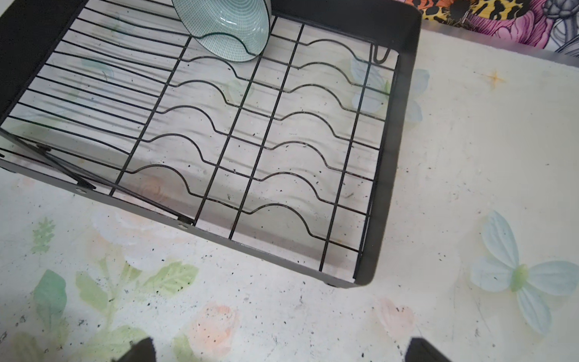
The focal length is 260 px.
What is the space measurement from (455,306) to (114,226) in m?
0.356

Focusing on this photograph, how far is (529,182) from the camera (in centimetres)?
30.5

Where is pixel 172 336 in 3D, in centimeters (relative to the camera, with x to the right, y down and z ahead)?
(-11.0, 13.7, 22.5)

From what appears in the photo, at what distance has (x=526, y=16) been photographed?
0.383 metres

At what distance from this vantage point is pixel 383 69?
325mm

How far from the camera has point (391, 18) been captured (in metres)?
0.310

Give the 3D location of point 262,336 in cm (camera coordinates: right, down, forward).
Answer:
(-2.6, 13.8, 22.9)

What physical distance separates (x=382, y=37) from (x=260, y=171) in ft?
0.712

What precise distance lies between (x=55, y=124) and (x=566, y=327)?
22.93 inches

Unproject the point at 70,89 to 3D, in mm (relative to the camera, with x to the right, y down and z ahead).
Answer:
(-267, -103, 315)

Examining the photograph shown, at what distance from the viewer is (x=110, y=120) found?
30.2 cm

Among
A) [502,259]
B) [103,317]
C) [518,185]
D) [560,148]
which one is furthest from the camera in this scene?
[560,148]

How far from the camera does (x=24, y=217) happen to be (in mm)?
259

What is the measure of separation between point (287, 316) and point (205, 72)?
0.273 metres

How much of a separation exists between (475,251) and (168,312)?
0.319 m

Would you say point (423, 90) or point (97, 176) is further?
point (423, 90)

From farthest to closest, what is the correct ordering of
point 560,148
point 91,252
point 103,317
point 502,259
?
point 560,148 → point 502,259 → point 91,252 → point 103,317

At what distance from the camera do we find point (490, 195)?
11.64 inches

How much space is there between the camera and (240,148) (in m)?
0.279

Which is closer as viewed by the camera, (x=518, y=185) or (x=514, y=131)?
(x=518, y=185)

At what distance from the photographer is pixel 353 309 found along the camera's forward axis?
242mm

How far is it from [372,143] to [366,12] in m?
0.144

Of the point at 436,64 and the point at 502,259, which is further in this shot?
the point at 436,64
